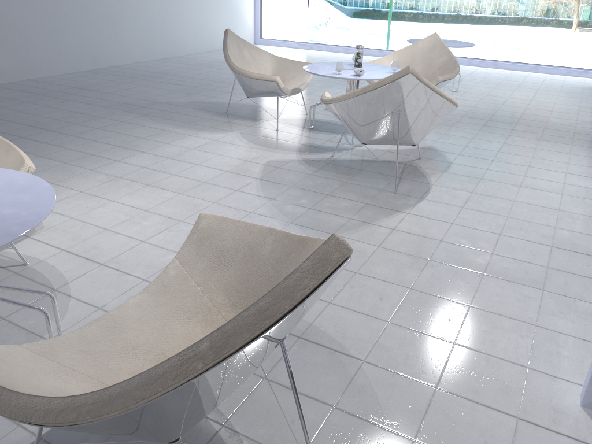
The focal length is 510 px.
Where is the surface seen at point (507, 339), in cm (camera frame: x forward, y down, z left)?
(190, 43, -78)

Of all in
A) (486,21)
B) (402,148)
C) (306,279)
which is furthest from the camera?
(486,21)

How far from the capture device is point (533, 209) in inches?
119

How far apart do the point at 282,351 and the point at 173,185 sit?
223 cm

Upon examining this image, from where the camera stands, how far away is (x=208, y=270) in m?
1.59

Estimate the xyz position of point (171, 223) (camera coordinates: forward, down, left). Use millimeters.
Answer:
(2688, 8, 653)

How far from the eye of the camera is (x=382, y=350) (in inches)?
71.5

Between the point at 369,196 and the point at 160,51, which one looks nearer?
the point at 369,196

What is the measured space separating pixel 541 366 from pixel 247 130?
10.3 ft

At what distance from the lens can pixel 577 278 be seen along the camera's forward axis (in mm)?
2313

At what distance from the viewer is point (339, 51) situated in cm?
928

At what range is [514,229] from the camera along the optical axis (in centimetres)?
276

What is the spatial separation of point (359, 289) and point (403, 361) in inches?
18.1

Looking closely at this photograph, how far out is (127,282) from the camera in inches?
85.1

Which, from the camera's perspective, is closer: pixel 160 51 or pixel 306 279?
pixel 306 279

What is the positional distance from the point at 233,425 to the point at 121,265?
1.08 meters

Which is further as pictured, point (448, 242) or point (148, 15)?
point (148, 15)

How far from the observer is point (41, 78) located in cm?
613

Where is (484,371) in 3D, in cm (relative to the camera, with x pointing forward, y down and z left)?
(173, 51, -64)

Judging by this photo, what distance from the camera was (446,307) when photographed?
6.80 feet

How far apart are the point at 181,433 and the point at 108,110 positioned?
14.1ft

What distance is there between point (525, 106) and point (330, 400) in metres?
5.03

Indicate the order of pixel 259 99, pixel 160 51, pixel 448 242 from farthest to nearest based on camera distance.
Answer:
pixel 160 51
pixel 259 99
pixel 448 242
